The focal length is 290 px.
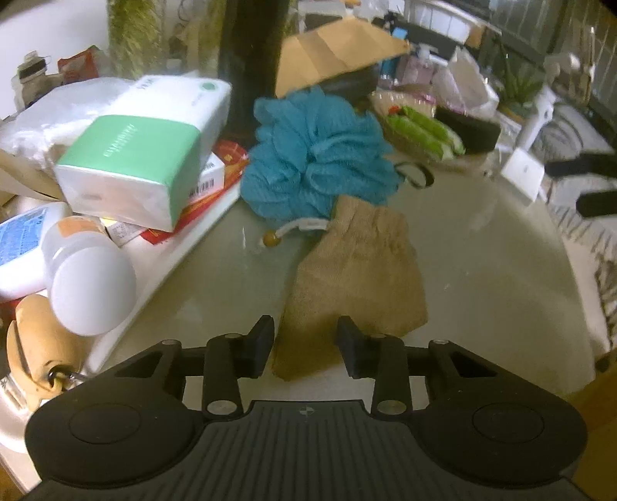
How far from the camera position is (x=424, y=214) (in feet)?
0.928

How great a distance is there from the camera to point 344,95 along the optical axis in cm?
34.6

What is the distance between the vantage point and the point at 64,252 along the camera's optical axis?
105 millimetres

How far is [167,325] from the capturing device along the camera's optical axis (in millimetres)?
158

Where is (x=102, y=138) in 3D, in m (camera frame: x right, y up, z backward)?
(-0.129, 0.075, -0.137)

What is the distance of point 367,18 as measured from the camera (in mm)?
454

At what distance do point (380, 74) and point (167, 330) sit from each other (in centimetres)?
68.8

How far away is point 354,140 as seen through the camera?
0.185 metres

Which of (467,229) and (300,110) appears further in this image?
(467,229)

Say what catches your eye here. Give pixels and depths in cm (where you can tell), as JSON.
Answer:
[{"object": "tan drawstring pouch", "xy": [358, 277], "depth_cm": 18.1}, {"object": "teal mesh bath sponge", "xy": [320, 154]}, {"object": "white tray", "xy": [168, 257], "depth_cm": 17.6}, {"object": "green tissue pack", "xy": [142, 154], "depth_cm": 14.0}]

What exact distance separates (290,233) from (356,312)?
8.1cm

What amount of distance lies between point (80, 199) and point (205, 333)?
12.2 centimetres

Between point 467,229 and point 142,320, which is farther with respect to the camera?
point 467,229

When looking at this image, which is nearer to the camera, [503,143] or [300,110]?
[300,110]

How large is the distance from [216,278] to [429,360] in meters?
0.144

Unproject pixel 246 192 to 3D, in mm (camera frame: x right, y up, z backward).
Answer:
(-42, 46, -199)

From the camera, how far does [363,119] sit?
0.665 feet

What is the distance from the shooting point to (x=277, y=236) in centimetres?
19.4
